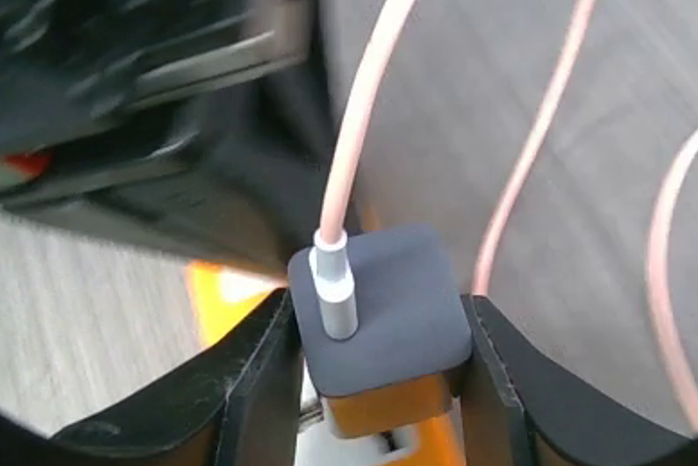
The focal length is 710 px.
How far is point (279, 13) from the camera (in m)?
0.08
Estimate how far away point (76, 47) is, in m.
0.09
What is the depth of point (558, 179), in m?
0.21
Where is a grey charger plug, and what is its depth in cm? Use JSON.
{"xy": [382, 378], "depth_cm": 12.0}
